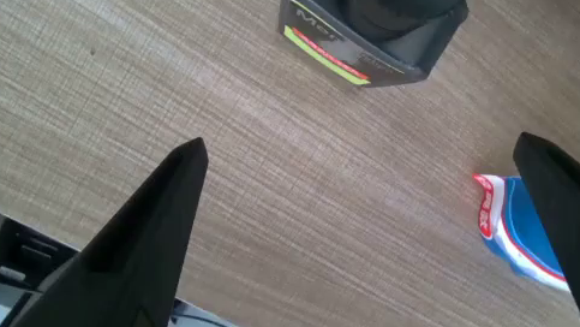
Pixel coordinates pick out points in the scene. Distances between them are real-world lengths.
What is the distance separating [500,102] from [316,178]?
0.139 meters

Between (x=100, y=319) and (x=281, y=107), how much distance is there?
0.192m

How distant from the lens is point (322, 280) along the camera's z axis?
0.886 feet

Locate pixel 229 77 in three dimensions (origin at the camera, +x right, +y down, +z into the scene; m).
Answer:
(-0.035, -0.052, 0.241)

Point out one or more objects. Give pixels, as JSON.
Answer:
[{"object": "bottle", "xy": [377, 15]}]

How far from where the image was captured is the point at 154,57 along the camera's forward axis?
0.772 feet

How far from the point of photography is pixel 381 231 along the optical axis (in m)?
0.269

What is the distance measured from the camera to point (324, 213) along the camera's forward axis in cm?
26.2

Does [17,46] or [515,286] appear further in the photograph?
[515,286]

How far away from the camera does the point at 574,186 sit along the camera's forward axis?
3.38 inches

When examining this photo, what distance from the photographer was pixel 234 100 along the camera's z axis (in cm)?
24.3

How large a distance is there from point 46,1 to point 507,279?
1.162 feet

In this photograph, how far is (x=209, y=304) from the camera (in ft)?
0.861

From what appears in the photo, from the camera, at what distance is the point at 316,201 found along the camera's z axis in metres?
0.260

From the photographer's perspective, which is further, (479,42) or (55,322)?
(479,42)

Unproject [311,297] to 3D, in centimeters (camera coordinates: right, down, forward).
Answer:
(1.5, 9.3, 27.1)

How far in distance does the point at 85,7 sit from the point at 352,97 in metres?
0.160
